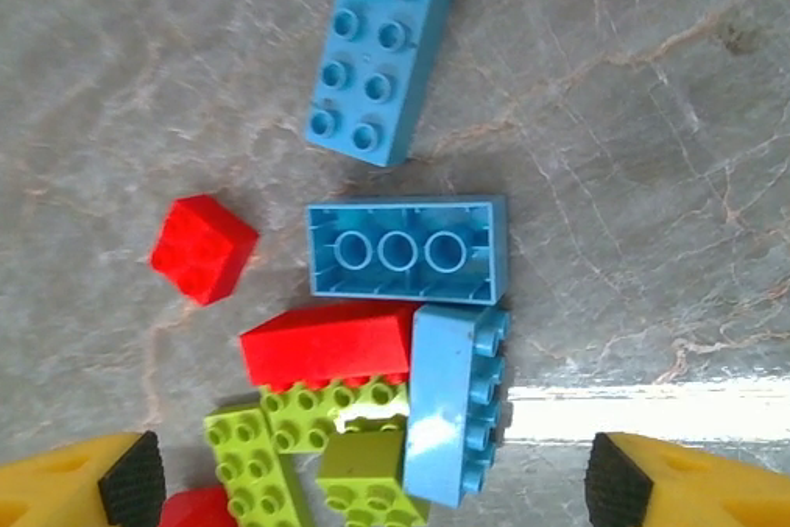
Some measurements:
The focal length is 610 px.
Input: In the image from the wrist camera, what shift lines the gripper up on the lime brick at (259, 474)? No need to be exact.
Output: 47 mm to the left; 129 mm down
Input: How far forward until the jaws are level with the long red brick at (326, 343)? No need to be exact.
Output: 98 mm
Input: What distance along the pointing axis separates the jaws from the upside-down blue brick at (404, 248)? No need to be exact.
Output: 110 mm
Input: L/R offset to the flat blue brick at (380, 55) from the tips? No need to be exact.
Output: 3 mm to the right
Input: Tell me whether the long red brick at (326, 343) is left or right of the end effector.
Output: left
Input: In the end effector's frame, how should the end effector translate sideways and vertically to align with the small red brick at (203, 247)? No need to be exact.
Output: 65 mm to the left; 36 mm down
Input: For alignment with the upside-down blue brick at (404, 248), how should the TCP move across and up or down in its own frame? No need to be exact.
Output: 11 mm to the right; 21 mm down
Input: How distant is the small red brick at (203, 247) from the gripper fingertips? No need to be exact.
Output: 158 mm
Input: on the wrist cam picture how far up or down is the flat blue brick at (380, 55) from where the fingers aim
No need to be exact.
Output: 38 mm up
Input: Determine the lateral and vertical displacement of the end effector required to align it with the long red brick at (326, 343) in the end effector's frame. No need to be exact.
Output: 15 mm to the left; 51 mm down
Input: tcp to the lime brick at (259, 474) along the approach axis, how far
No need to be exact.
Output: 114 mm
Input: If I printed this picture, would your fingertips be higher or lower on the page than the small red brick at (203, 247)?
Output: lower
